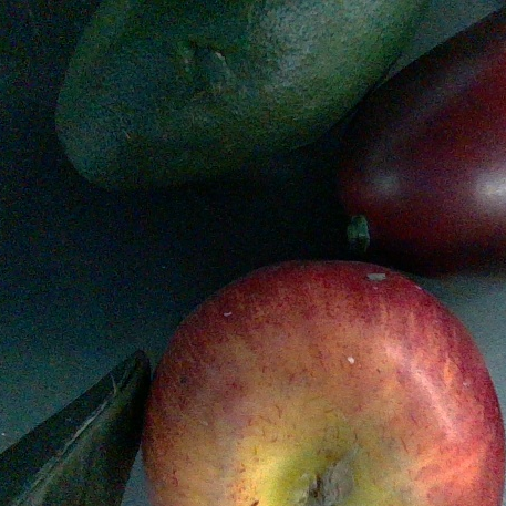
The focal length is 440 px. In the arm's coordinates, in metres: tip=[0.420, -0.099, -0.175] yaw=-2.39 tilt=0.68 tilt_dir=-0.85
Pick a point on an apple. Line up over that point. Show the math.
Apple: at (322, 411)
Going straight down, the gripper lands at: (328, 370)
Error right in the image ≈ -0.004 m
Error up in the image ≈ -0.004 m
Image right, in the arm's axes = (cos(yaw), sin(yaw)) = (cos(-2.39), sin(-2.39)) = (-0.731, -0.683)
Image up, in the arm's axes = (-sin(yaw), cos(yaw)) = (0.683, -0.731)
Move = error right · image right + error up · image up = -0.004 · (-0.731, -0.683) + (-0.004) · (0.683, -0.731) = (0.000, 0.006) m
New position = tip + move = (0.420, -0.099) + (0.000, 0.006) = (0.420, -0.093) m
Distance to move = √(0.000² + 0.006²) = 0.006 m
Lined up to begin with (within 0.02 m)? 0.006 < 0.02, so yes
